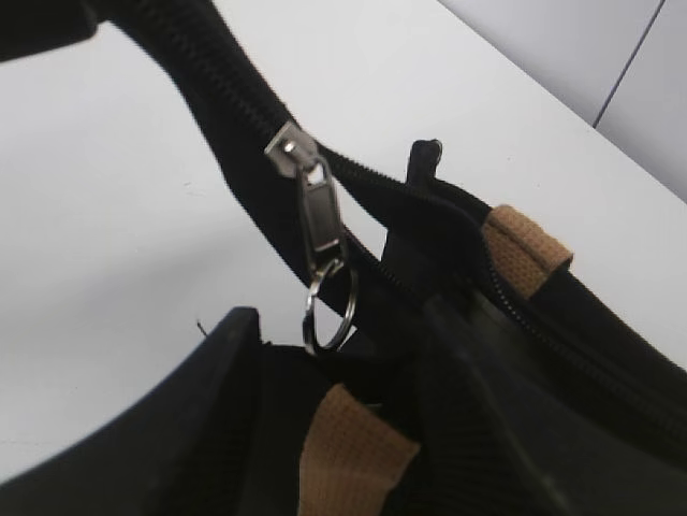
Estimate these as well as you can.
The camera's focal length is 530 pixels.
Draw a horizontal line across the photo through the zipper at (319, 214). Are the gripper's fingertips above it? No.
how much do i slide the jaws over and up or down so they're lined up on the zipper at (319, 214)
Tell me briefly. Go 5 mm left and 29 mm up.
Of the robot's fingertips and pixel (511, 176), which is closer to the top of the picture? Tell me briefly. Pixel (511, 176) is closer to the top edge than the robot's fingertips.
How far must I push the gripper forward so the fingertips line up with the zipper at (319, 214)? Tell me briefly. Still 12 mm.
